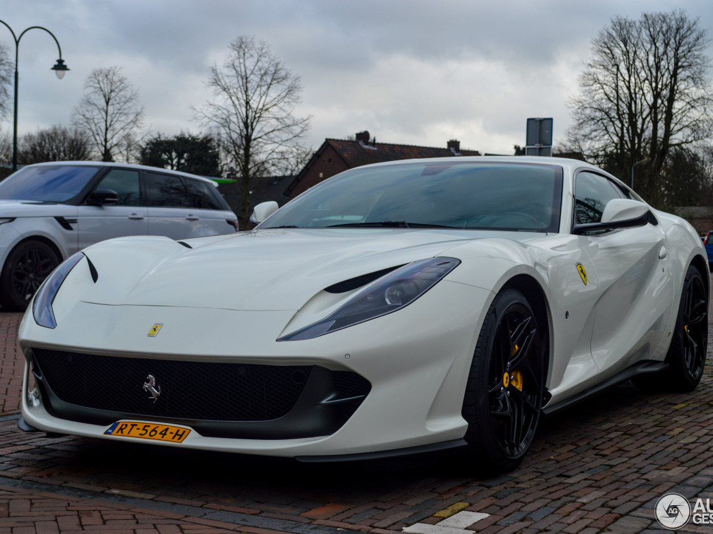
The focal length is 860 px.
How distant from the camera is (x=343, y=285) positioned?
3172 mm

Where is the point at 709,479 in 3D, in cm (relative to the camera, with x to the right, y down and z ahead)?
(142, 85, 348)

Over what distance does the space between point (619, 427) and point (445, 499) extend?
5.69 ft

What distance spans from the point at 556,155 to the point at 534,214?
4714 centimetres

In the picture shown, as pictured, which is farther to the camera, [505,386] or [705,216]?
[705,216]

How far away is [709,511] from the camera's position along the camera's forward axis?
3043 mm

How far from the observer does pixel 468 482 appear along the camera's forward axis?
3.38m

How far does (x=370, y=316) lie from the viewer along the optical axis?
9.86 ft

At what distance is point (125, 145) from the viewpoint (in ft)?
171

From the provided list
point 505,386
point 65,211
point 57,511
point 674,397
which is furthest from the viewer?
point 65,211

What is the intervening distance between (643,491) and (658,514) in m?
0.30

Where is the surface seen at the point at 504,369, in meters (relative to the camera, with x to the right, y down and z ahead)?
(0.59, 0.41, 3.45)

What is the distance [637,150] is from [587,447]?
47354mm

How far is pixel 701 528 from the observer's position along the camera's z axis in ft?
9.47

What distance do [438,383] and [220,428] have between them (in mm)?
788

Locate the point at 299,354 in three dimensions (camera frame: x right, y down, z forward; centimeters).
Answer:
(-19, 29, 288)

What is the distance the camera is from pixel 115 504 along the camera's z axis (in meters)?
3.03

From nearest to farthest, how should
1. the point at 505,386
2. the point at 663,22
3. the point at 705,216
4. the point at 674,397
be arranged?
the point at 505,386, the point at 674,397, the point at 663,22, the point at 705,216

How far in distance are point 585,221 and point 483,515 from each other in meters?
2.10

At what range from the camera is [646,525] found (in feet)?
9.49

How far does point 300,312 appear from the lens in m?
3.04

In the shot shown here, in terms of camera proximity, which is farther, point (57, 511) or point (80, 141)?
point (80, 141)

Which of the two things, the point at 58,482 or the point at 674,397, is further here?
the point at 674,397
